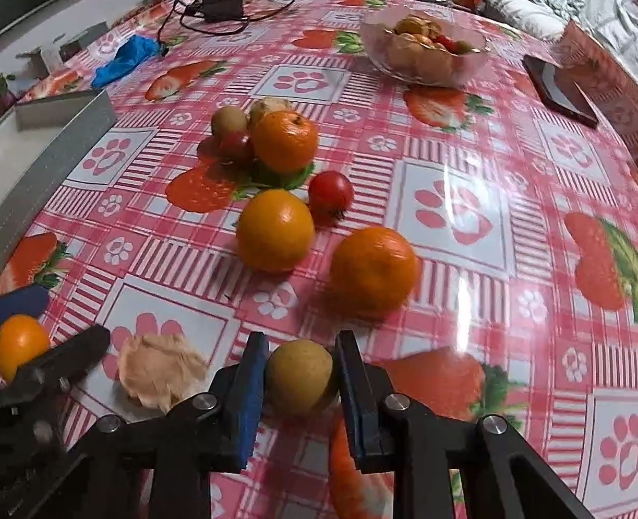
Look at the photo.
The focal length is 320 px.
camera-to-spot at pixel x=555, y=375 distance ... 4.6 in
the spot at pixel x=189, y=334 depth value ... 5.2 in
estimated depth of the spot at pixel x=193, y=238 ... 6.3 in
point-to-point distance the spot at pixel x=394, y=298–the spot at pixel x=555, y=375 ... 3.8 in
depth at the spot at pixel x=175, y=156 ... 7.8 in
